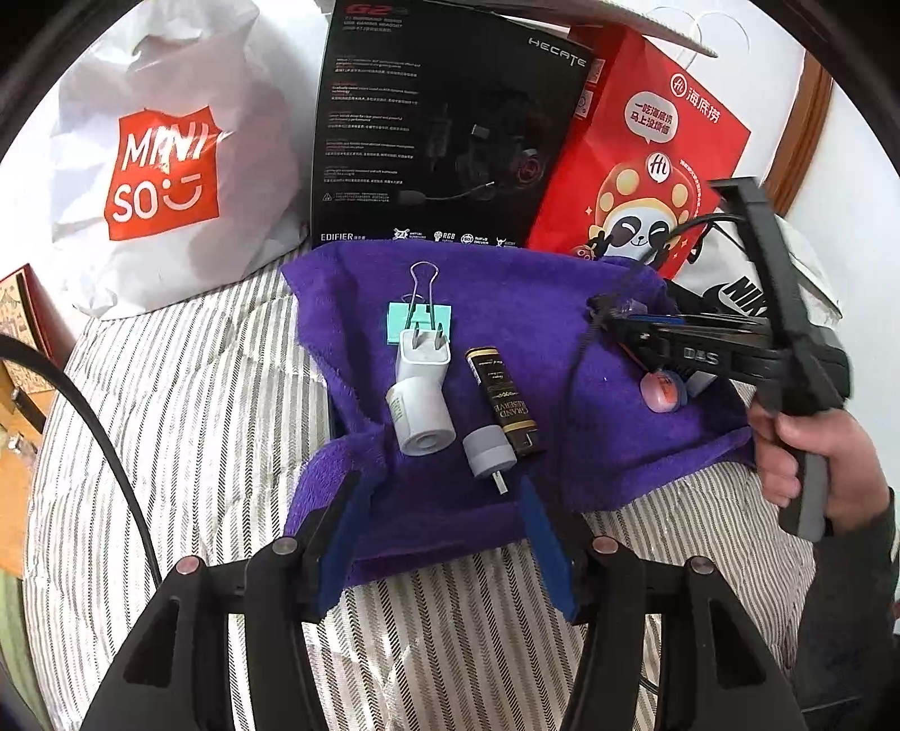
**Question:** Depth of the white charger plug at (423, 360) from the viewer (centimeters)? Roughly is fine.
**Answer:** 18

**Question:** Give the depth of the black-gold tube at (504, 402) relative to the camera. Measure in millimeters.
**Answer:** 198

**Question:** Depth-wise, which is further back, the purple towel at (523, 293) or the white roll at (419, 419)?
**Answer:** purple towel

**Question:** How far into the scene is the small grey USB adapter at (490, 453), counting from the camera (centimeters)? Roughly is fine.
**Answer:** 16

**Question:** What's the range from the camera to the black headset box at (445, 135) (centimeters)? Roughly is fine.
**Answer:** 22

